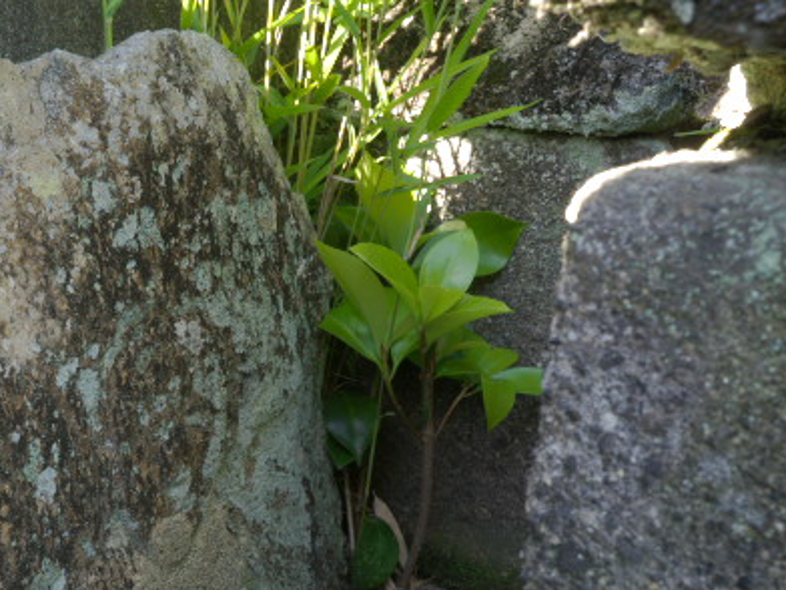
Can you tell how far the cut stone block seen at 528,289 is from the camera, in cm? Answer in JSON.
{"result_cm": 149.0}
